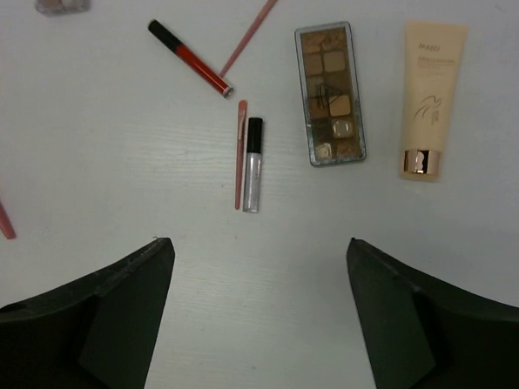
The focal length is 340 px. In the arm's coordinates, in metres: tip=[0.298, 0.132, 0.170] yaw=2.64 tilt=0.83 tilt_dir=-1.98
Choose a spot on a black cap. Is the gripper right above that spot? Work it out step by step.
Black cap: at (254, 123)
Spot straight below the gripper: (280, 213)
Error right in the image ≈ -0.023 m
Error up in the image ≈ 0.086 m
Image right, in the arm's axes = (cos(yaw), sin(yaw)) = (cos(2.64), sin(2.64)) = (-0.877, 0.481)
Image up, in the arm's axes = (-sin(yaw), cos(yaw)) = (-0.481, -0.877)
Move = error right × image right + error up × image up = -0.023 × (-0.877, 0.481) + 0.086 × (-0.481, -0.877) = (-0.021, -0.086) m
New position = tip + move = (0.298, 0.132) + (-0.021, -0.086) = (0.277, 0.046) m
Length of the move = √((-0.021)² + (-0.086)²) = 0.089 m
Lined up (within 0.02 m)? 0.089 ≥ 0.02, so no
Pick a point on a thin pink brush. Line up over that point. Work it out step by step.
Thin pink brush: at (254, 27)
Spot straight below the gripper: (280, 213)
Error right in the image ≈ -0.024 m
Error up in the image ≈ 0.179 m
Image right, in the arm's axes = (cos(yaw), sin(yaw)) = (cos(2.64), sin(2.64)) = (-0.877, 0.481)
Image up, in the arm's axes = (-sin(yaw), cos(yaw)) = (-0.481, -0.877)
Move = error right × image right + error up × image up = -0.024 × (-0.877, 0.481) + 0.179 × (-0.481, -0.877) = (-0.065, -0.169) m
New position = tip + move = (0.298, 0.132) + (-0.065, -0.169) = (0.233, -0.037) m
Length of the move = √((-0.065)² + (-0.169)²) = 0.181 m
Already lined up (within 0.02 m)? 0.181 ≥ 0.02, so no
